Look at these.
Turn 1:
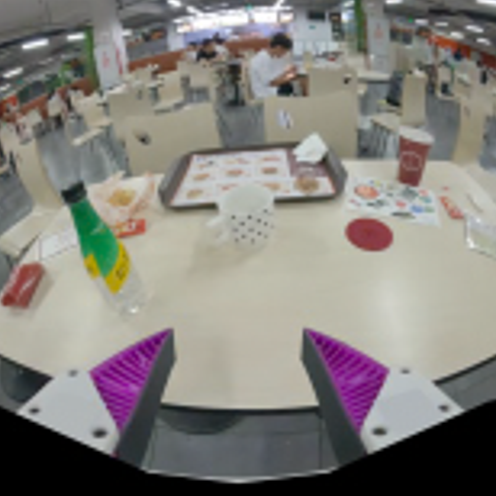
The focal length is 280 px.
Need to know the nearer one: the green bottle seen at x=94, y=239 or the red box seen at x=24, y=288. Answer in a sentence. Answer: Comparing the green bottle seen at x=94, y=239 and the red box seen at x=24, y=288, the smaller distance from the camera belongs to the green bottle.
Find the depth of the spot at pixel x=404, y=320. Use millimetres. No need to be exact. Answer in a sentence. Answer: In camera coordinates, the spot at pixel x=404, y=320 has a depth of 334 mm.
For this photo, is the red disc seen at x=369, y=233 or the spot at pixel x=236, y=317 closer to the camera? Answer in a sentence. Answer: In the comparison between the red disc seen at x=369, y=233 and the spot at pixel x=236, y=317, the closer to the camera is the spot at pixel x=236, y=317.
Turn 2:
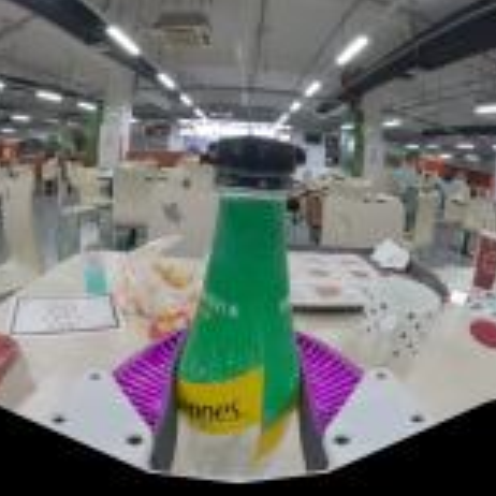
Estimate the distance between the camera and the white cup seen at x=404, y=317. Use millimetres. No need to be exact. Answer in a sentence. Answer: In camera coordinates, the white cup seen at x=404, y=317 has a depth of 247 mm.
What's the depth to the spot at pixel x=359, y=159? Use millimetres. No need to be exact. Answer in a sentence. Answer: The depth at the spot at pixel x=359, y=159 is 6360 mm.
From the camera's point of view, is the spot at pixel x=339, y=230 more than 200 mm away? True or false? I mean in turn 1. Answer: true
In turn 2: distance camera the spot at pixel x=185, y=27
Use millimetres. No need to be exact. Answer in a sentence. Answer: The range from the camera to the spot at pixel x=185, y=27 is 3027 mm.
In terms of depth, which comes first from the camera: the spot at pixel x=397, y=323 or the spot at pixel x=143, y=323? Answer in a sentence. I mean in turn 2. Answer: Of the two, the spot at pixel x=397, y=323 and the spot at pixel x=143, y=323, the one nearest the camera is the spot at pixel x=397, y=323.
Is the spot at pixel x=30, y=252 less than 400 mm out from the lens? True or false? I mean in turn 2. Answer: false
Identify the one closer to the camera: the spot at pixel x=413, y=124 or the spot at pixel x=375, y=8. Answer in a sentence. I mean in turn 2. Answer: Between the spot at pixel x=375, y=8 and the spot at pixel x=413, y=124, the nearer to the camera turns out to be the spot at pixel x=375, y=8.
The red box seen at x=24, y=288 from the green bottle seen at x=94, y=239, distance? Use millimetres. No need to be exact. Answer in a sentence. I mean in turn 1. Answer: The red box seen at x=24, y=288 and the green bottle seen at x=94, y=239 are 276 mm apart.
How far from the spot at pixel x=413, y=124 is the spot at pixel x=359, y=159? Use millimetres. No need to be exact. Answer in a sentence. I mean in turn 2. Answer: A straight line from the spot at pixel x=359, y=159 to the spot at pixel x=413, y=124 would be 2537 mm long.
